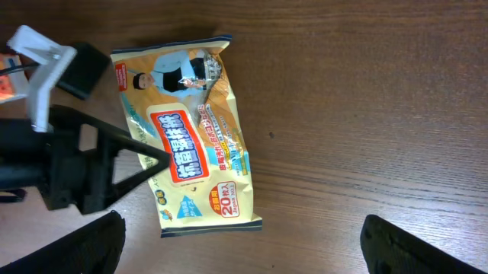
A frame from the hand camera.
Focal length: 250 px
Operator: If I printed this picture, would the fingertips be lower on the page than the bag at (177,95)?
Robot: yes
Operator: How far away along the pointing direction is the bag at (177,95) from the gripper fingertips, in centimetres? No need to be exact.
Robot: 17
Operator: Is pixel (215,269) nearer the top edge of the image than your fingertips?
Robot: no
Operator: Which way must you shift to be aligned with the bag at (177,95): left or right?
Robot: left
